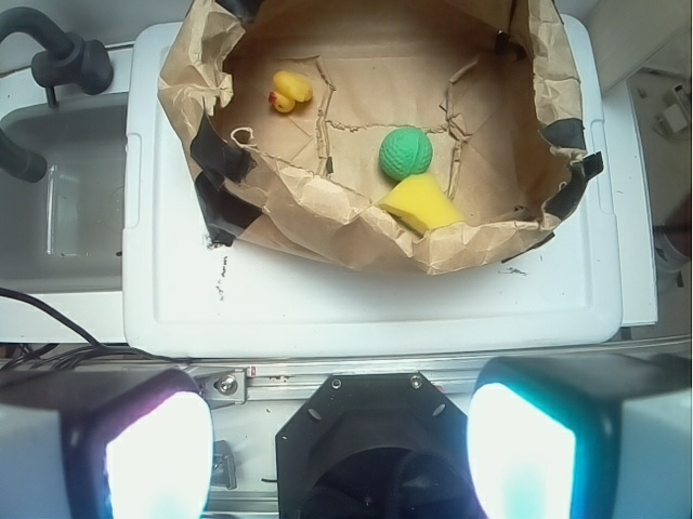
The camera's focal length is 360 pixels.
### Find the wedge and give the pixel. If something is missing from the image, reply "skip".
(422,204)

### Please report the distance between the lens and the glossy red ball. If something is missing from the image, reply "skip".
skip

### Checking: how far is the point at (487,216) from the point at (350,302)?
13.3 centimetres

